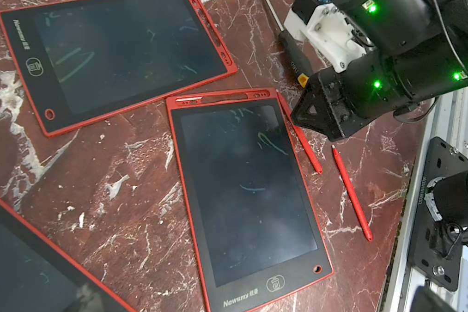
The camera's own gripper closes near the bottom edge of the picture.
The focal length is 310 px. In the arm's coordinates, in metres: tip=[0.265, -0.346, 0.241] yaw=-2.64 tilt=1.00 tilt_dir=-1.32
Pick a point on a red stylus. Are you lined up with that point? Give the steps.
Red stylus: pixel (338, 159)
Spot straight below the gripper: (166, 299)
Gap right in the picture ~ 0.200 m
Gap up in the picture ~ 0.153 m
Picture right, in the arm's axes = (cos(yaw), sin(yaw)) = (cos(-2.64), sin(-2.64)) = (-0.877, -0.481)
Picture up, in the arm's axes = (-sin(yaw), cos(yaw)) = (0.481, -0.877)
Move = gap right * picture right + gap up * picture up = 0.200 * (-0.877, -0.481) + 0.153 * (0.481, -0.877) = (-0.102, -0.230) m
Goal = tip + move = (0.265, -0.346) + (-0.102, -0.230) = (0.163, -0.576) m
Distance to move = sqrt((-0.102)**2 + (-0.230)**2) = 0.252 m
Lined up (within 0.02 m)? 0.252 >= 0.02, so no
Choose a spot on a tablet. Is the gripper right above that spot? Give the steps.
Tablet: pixel (261, 253)
Spot straight below the gripper: (166, 299)
Gap right in the picture ~ 0.092 m
Gap up in the picture ~ 0.039 m
Picture right, in the arm's axes = (cos(yaw), sin(yaw)) = (cos(-2.64), sin(-2.64)) = (-0.877, -0.481)
Picture up, in the arm's axes = (-sin(yaw), cos(yaw)) = (0.481, -0.877)
Move = gap right * picture right + gap up * picture up = 0.092 * (-0.877, -0.481) + 0.039 * (0.481, -0.877) = (-0.062, -0.078) m
Goal = tip + move = (0.265, -0.346) + (-0.062, -0.078) = (0.203, -0.424) m
Distance to move = sqrt((-0.062)**2 + (-0.078)**2) = 0.100 m
Lined up (within 0.02 m)? 0.100 >= 0.02, so no
